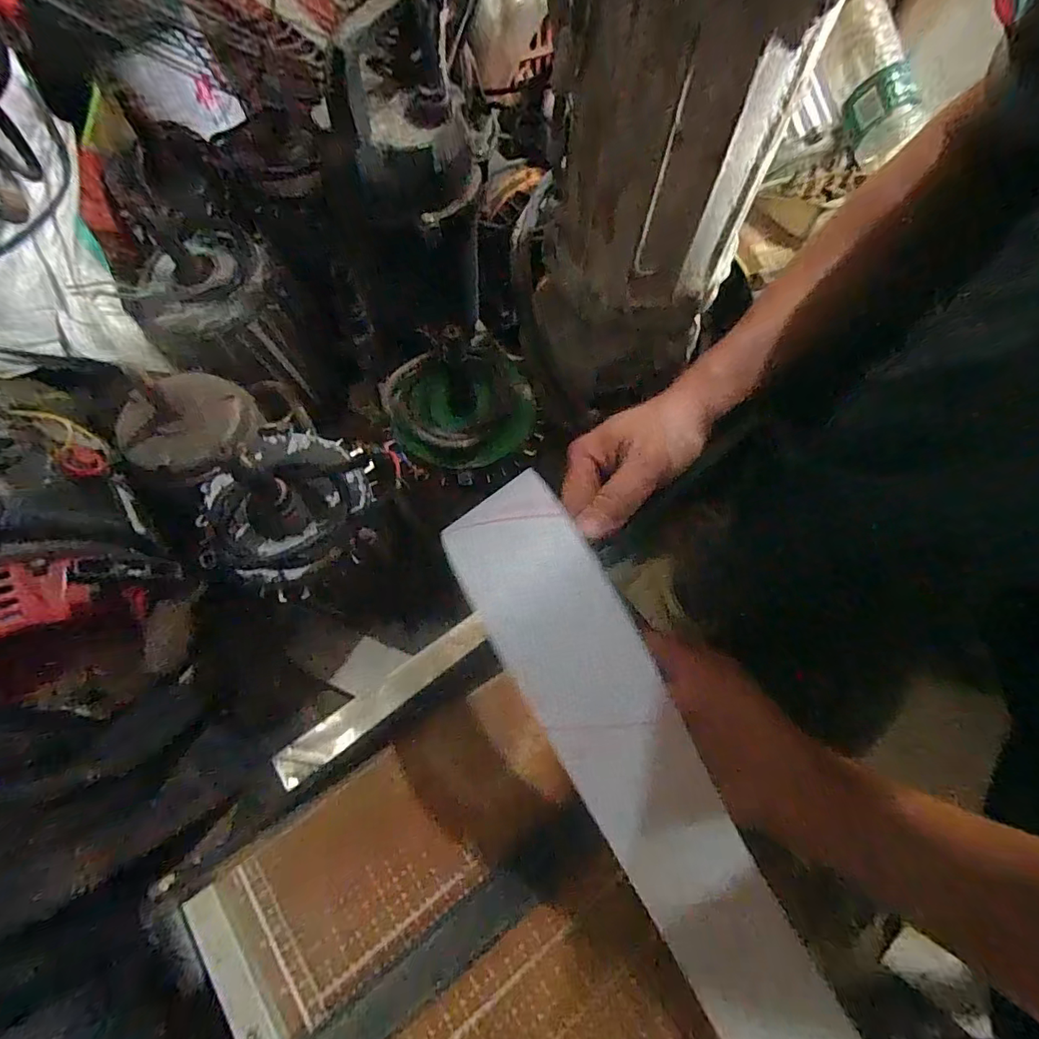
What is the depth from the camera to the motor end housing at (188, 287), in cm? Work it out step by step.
Opposite edges: (136, 282), (262, 282)
Physical size across the line of sight ~ 12.5 cm
Apparent size = 262 - 136 = 126 px
Focal length ~ 500 px
Depth = focal length * physical size / apparent size = 500 * 12.5 / 126 = 49.6 cm
